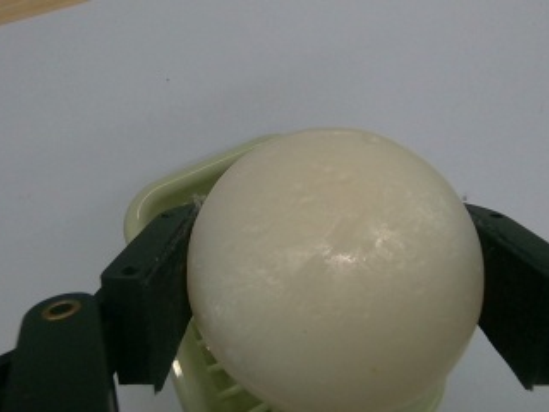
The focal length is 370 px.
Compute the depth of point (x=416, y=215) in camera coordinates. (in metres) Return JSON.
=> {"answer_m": 0.073}
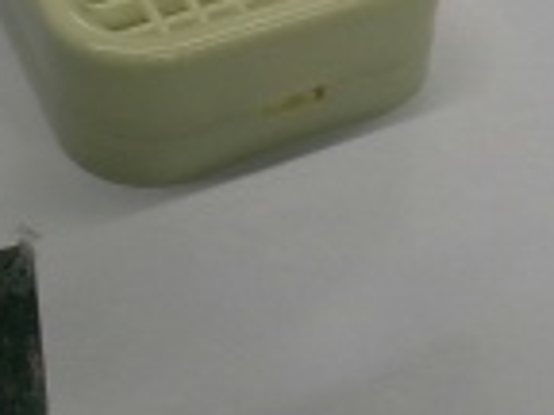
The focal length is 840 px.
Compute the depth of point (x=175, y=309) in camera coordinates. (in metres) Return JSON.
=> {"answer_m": 0.154}
